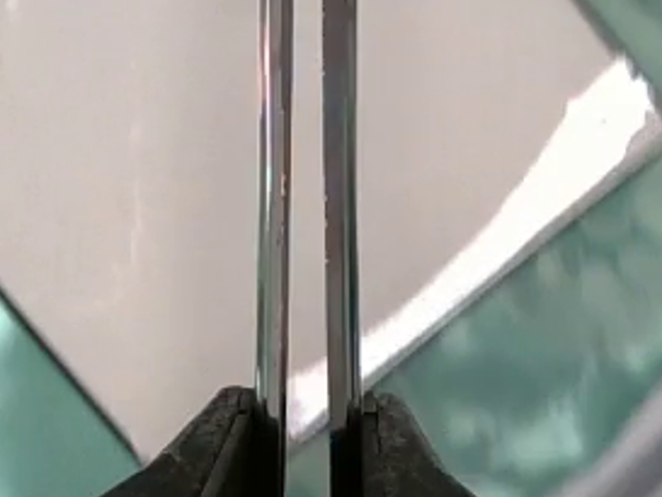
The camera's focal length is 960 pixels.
The camera is separated from the surface at x=551, y=158 by 333 mm.
Checking the surface at x=588, y=299 against the surface at x=3, y=284, the one with less depth is the surface at x=3, y=284.
From the viewpoint of this photo, the surface at x=432, y=265 is 325 mm away.
The actual distance between the surface at x=588, y=299 and the surface at x=47, y=464 is close to 198 mm.
In this image, the depth of the surface at x=47, y=464 is roughly 312 mm.
